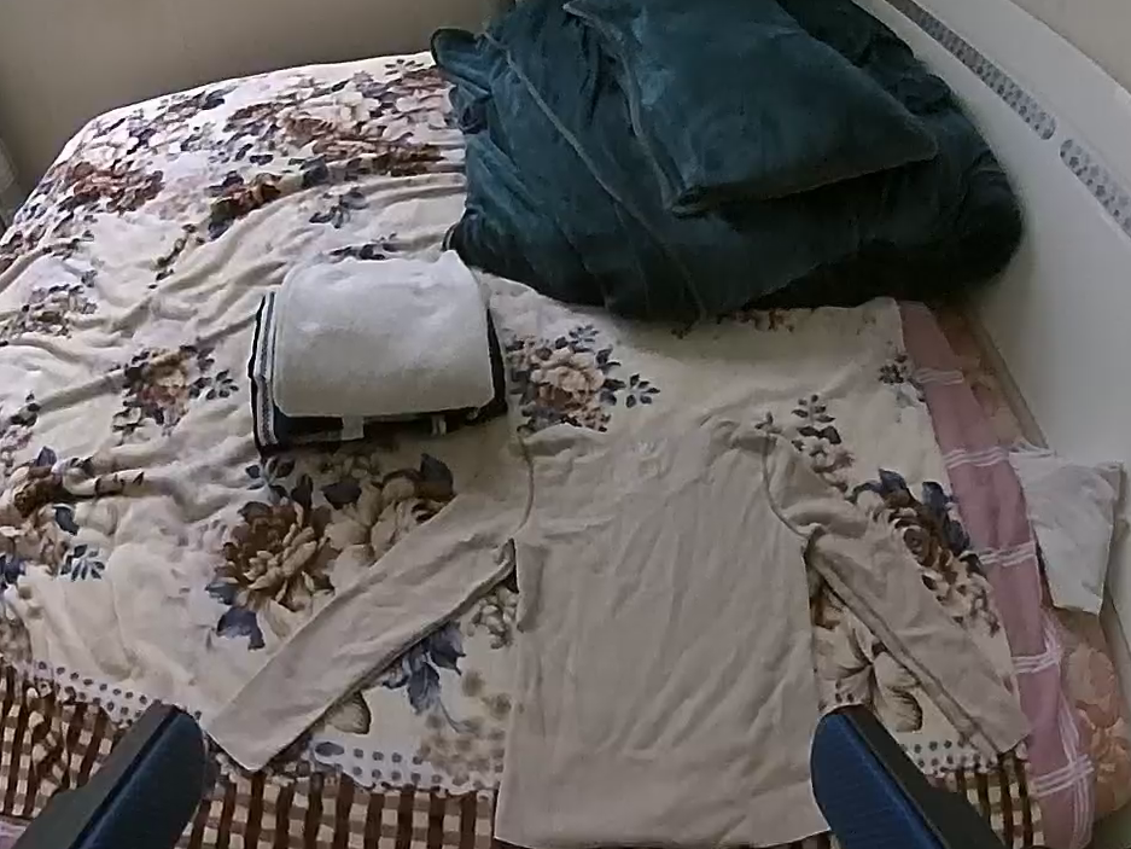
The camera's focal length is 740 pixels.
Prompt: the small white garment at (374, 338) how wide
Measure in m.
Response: About 0.267 meters across.

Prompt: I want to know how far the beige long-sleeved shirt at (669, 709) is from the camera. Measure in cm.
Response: It's 75.6 centimeters away.

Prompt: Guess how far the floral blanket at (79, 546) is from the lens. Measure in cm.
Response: It's 89.2 centimeters away.

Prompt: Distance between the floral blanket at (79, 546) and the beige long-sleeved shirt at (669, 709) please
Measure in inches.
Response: I get 31.2 inches.

